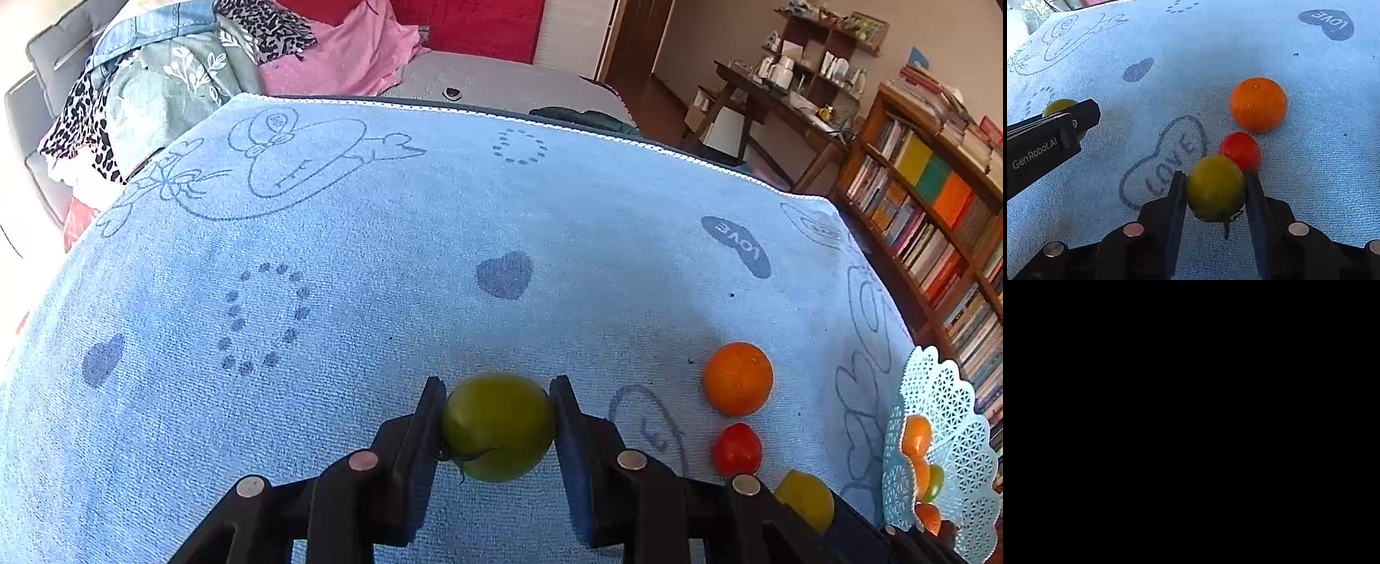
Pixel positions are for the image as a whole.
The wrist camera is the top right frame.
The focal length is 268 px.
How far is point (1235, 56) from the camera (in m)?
0.253
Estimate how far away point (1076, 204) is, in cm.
16.9
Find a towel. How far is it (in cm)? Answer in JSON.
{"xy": [1325, 89], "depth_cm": 20.3}
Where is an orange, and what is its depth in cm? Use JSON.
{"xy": [1259, 104], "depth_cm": 17.2}
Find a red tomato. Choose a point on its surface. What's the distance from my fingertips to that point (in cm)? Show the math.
Where the fingertips would meet: pixel (1215, 187), depth ≈ 12.9 cm
Red tomato: pixel (1240, 151), depth ≈ 15.8 cm
Ahead = object depth - fingertip depth = 15.8 - 12.9 = 2.9 cm
Right of the fingertips ≈ 1.5 cm
Down from the fingertips ≈ -1.4 cm
Total distance = √(ahead² + right² + down²) = √(2.9² + 1.5² + (-1.4)²) = 3.6 cm
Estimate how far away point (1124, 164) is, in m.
0.189
